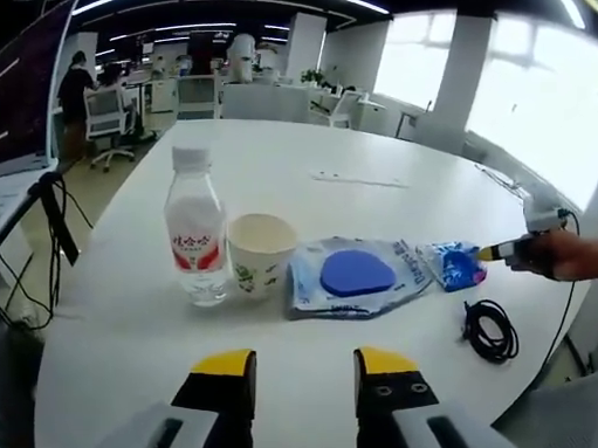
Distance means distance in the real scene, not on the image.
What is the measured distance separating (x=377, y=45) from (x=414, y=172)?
473.5 cm

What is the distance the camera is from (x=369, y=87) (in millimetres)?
4272

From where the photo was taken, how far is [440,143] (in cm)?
159.7

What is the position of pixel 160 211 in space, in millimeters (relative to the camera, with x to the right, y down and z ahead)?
(-243, -27, 387)

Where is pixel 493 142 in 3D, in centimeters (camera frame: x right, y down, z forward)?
(212.2, -96.1, 199.1)

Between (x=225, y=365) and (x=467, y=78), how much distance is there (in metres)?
3.403

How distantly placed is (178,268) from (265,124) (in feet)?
2.869

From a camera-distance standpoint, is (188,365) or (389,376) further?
(188,365)

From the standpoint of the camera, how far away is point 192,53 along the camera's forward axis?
2.431 metres

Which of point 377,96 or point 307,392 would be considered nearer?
point 307,392

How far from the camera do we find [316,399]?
18.7 cm

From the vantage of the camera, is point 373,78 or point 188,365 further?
point 373,78

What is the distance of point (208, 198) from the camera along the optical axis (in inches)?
7.59

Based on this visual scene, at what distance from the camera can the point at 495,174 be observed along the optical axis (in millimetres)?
1304

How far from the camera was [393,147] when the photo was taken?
3.348 ft

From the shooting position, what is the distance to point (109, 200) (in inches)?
66.45

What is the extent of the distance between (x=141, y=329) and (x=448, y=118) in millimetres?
3417

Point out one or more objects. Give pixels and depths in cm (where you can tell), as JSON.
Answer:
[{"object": "coiled black cable", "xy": [489, 329]}, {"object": "paper cup", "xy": [261, 253], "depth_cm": 22.6}, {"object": "blue disc", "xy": [355, 277], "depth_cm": 31.3}, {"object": "water bottle", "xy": [196, 243]}, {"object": "white round table", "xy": [310, 339], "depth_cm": 24.2}, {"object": "blue wipes pack", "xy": [455, 264], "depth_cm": 36.3}]
